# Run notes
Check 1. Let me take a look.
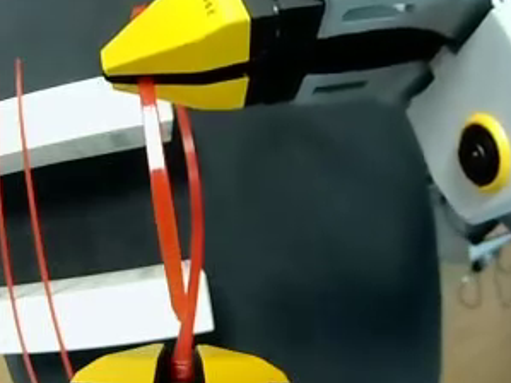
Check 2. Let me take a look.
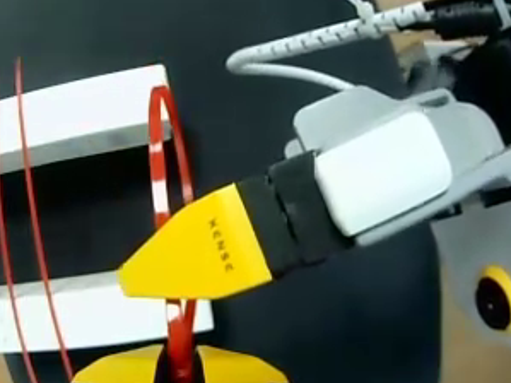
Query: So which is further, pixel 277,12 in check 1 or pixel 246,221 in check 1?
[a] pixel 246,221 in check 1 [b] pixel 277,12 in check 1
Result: a
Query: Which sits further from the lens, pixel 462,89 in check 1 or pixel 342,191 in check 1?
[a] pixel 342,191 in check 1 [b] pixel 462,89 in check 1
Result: a
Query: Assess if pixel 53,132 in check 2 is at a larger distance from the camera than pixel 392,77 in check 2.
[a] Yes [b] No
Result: b
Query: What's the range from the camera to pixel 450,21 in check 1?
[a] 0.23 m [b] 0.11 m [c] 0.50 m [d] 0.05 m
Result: b
